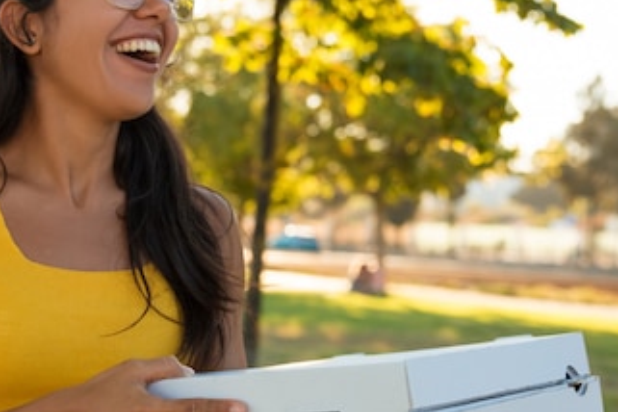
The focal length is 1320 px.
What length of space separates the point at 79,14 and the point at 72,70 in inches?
3.2

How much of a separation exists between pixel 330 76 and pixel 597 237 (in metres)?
61.7

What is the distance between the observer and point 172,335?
1855 mm

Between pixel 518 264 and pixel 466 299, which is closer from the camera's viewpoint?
pixel 466 299

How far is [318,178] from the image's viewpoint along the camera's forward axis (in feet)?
51.4

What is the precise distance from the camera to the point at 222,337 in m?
1.94

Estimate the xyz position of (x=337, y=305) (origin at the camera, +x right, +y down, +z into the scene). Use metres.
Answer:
(0.49, 1.70, 22.78)

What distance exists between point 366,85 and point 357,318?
34.8 feet

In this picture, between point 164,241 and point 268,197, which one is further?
point 268,197

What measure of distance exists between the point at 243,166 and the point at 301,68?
4.31ft

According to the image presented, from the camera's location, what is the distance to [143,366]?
142 centimetres

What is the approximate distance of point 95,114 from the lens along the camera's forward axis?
190cm

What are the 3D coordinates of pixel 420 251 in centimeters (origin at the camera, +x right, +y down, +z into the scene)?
(552, 223, 6618)

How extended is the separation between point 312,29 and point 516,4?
151 centimetres

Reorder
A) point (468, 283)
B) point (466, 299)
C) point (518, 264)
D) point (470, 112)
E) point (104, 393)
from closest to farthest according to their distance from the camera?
1. point (104, 393)
2. point (470, 112)
3. point (466, 299)
4. point (468, 283)
5. point (518, 264)

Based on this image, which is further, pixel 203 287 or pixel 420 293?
pixel 420 293

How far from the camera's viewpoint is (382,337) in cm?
1592

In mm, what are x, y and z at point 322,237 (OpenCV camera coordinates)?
(768, 1840, 77100)

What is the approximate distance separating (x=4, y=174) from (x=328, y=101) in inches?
718

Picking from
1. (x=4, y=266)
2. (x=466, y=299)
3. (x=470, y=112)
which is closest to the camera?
(x=4, y=266)

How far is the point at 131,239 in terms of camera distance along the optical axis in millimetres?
1902

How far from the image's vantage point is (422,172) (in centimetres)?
1072

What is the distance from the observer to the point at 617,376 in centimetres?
1278
